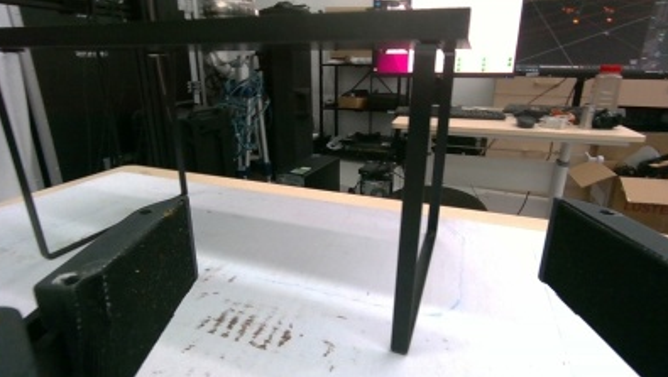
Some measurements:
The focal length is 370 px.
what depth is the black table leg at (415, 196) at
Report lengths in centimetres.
It's roughly 20.9 cm from the lens.
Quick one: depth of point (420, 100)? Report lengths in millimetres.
The depth is 193 mm.
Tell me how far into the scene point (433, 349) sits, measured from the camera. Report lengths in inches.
It's 10.1 in away.
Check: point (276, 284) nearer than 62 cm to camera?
yes
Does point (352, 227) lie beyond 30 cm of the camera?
yes
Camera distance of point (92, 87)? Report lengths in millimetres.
Somewhere near 1871 mm.
